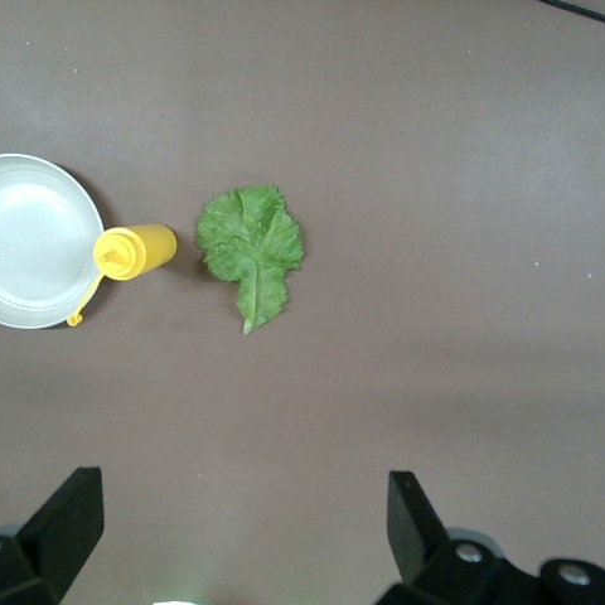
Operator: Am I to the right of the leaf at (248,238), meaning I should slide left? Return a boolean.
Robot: true
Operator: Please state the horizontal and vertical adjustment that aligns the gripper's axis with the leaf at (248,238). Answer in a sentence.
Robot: You'd move 2.3cm to the left and 8.8cm up.
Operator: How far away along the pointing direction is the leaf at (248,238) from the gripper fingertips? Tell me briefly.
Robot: 40.2cm or so.
